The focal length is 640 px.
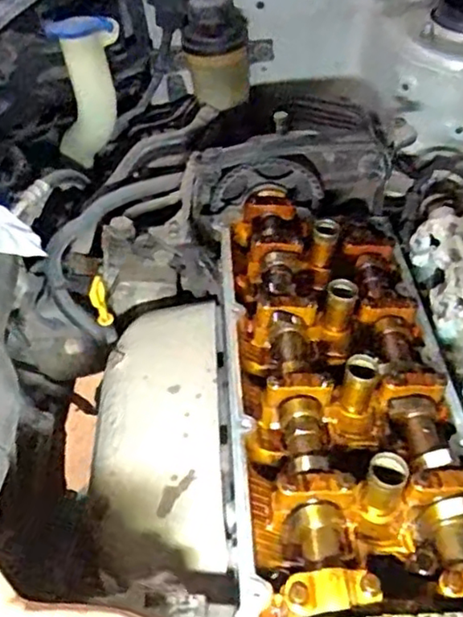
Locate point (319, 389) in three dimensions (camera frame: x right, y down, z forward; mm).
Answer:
(71, 65, 511)

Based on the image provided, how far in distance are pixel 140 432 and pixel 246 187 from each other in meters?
0.301

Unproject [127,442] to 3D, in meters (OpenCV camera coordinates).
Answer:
(-0.093, 0.120, 0.584)

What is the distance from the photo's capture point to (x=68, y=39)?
0.735 meters

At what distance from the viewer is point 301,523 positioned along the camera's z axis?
1.467 feet

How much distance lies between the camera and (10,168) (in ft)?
2.712

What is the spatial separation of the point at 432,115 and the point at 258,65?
0.890ft

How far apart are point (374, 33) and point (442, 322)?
0.451m

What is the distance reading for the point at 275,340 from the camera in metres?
0.577

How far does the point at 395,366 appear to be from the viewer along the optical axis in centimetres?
54.0

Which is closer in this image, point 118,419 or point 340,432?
point 340,432

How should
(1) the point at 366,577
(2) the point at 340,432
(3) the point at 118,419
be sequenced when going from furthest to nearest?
1. (3) the point at 118,419
2. (2) the point at 340,432
3. (1) the point at 366,577

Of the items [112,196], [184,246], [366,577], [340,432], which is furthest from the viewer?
[112,196]

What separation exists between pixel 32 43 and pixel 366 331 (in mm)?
541

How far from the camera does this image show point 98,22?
0.746 meters

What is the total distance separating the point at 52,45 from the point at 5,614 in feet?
2.185

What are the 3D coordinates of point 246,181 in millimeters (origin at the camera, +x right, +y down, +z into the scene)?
(17, -145, 722)

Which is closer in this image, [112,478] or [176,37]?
[112,478]

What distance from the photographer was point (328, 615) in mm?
379

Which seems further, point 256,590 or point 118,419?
point 118,419

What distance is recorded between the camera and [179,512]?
523mm

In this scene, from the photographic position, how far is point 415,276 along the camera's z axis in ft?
2.264

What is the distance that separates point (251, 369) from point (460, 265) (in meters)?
0.215
